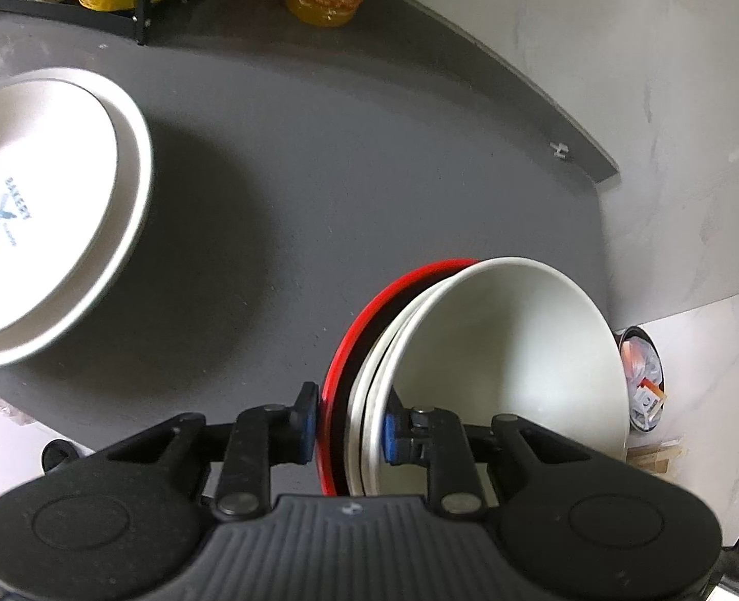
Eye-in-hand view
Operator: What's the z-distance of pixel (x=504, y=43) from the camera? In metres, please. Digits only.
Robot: 0.378
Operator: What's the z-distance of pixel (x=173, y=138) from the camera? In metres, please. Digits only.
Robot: 0.238
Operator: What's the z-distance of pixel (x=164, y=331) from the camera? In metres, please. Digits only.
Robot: 0.206
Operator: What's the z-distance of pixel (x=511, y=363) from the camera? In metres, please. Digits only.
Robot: 0.202
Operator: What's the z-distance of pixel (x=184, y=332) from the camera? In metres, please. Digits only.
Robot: 0.212
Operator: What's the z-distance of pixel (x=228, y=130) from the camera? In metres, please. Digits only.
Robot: 0.260
